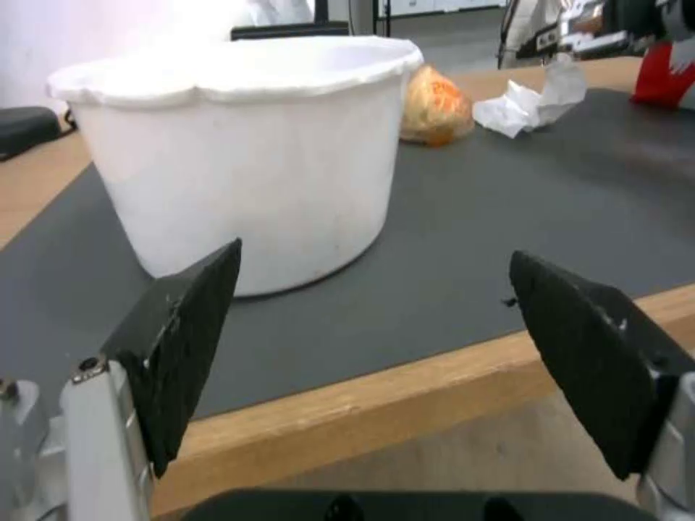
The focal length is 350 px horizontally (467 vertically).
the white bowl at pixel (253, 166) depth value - 15.9 centimeters
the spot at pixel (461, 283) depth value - 21.2 centimeters
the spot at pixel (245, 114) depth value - 14.8 centimeters
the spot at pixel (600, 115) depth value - 47.6 centimeters
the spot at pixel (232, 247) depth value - 12.0 centimeters
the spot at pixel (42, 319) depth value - 19.1 centimeters
